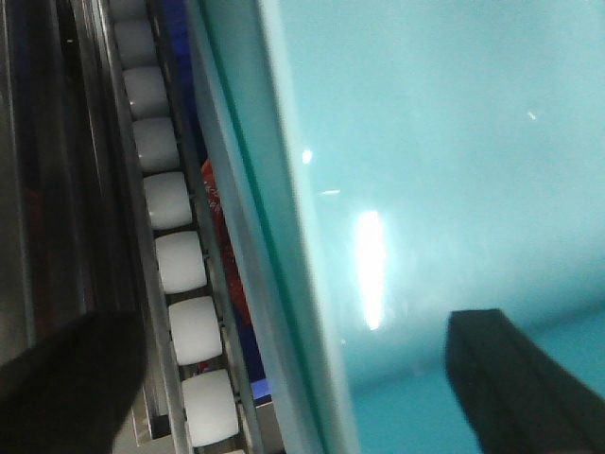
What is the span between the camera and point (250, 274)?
13.9 cm

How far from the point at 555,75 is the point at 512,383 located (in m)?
0.212

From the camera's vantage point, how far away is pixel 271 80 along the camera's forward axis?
0.321 ft

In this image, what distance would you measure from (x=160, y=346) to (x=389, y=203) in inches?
5.40

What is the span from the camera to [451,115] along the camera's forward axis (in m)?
0.230

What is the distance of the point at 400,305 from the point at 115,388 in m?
0.154

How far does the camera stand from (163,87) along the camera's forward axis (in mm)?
286

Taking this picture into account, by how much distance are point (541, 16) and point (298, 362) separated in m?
0.220

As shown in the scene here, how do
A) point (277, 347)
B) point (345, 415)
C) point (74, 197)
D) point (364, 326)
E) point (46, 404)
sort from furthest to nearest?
point (74, 197) → point (364, 326) → point (277, 347) → point (345, 415) → point (46, 404)

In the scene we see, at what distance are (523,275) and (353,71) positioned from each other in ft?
0.434

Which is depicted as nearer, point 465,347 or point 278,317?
point 465,347

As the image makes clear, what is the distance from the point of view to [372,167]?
0.221 m

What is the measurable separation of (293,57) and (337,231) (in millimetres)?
82

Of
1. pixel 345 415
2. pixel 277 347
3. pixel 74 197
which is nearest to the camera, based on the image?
pixel 345 415

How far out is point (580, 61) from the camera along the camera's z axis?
24.5 centimetres

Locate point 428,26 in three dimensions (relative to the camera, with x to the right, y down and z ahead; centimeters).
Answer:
(6.6, -8.7, 22.8)

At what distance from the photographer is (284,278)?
0.375 feet

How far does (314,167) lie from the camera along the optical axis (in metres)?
0.217

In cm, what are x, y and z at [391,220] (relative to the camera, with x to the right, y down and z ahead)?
(4.7, 0.7, 22.1)

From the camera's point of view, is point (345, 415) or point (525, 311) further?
point (525, 311)

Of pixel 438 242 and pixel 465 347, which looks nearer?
pixel 465 347

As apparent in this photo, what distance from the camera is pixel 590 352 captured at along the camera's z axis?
223 mm

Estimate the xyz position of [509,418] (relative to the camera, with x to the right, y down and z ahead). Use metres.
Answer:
(0.034, 0.033, 0.074)
